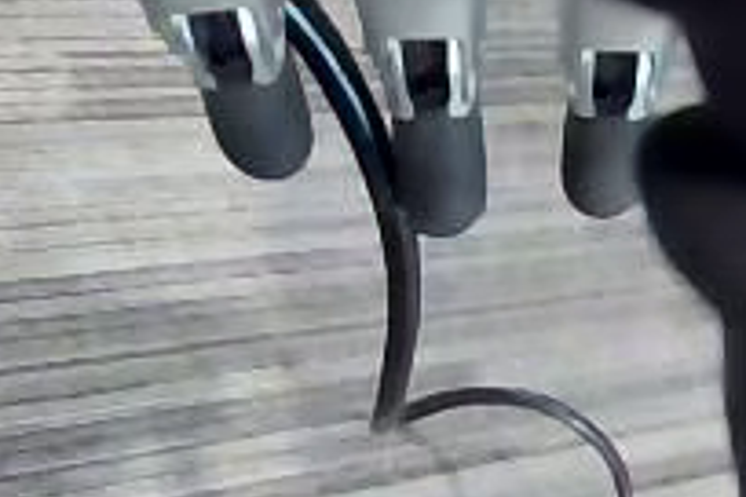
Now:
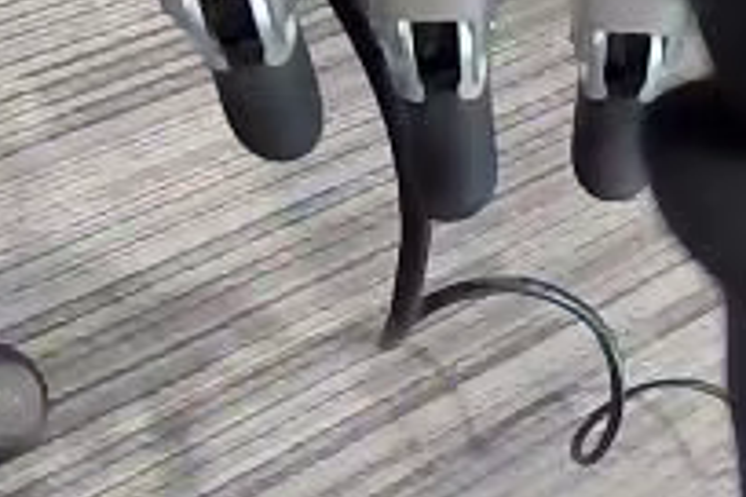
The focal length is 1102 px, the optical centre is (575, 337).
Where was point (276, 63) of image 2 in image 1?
on the gripper
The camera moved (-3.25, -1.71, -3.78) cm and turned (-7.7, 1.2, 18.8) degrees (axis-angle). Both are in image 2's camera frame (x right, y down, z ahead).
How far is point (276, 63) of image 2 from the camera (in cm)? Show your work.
Same point in image 1: it moves with the camera, so can't triangulate
Depth ≈ 16.7 cm
